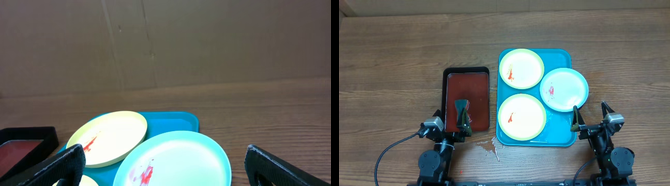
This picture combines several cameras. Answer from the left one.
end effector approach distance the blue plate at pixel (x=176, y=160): 15 centimeters.
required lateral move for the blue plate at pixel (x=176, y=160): Right.
